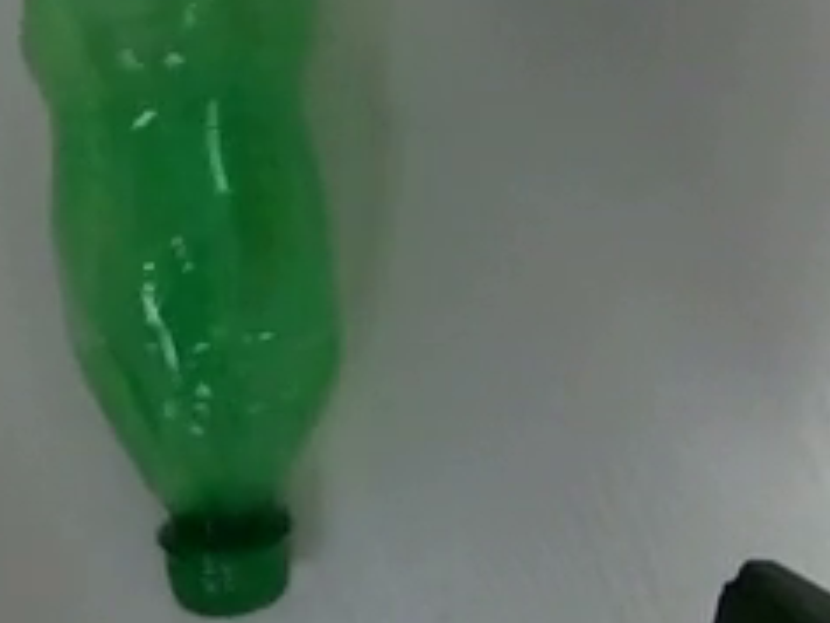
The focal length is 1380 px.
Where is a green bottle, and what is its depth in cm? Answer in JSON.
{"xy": [166, 29], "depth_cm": 27.9}
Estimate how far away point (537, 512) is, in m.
0.326
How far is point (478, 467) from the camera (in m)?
0.328
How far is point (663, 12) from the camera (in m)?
0.299
